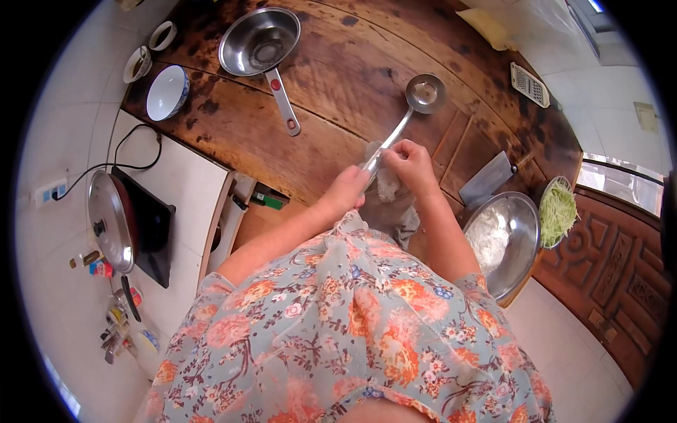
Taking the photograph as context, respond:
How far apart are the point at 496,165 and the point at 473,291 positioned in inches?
14.52

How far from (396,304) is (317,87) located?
0.441 meters

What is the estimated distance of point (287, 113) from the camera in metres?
0.344

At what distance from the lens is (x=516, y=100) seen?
0.391m

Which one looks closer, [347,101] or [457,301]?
[457,301]

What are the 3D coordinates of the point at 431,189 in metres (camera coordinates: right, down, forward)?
(0.130, -0.056, 0.318)

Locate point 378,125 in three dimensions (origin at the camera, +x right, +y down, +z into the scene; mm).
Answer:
(63, -215, 426)

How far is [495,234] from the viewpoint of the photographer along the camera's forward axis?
46.3cm

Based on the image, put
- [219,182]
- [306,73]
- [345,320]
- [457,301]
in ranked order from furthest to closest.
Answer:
[219,182] > [306,73] > [457,301] > [345,320]

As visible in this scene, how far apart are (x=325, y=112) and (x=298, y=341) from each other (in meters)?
0.429

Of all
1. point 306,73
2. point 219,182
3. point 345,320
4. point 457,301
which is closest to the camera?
point 345,320

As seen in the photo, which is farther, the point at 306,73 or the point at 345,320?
the point at 306,73

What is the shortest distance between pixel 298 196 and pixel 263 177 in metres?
0.090

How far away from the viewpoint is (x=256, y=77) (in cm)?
37.6

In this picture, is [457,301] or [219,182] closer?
[457,301]

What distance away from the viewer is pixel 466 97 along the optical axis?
402 mm

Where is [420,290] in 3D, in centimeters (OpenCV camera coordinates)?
(6.0, 5.5, 17.2)

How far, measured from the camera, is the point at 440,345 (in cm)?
12.8

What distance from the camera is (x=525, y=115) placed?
0.410 meters

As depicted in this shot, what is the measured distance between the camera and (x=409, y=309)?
0.500 ft

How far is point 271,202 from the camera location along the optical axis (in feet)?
3.342

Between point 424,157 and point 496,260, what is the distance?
15.61 inches

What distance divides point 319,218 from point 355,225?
0.084 metres
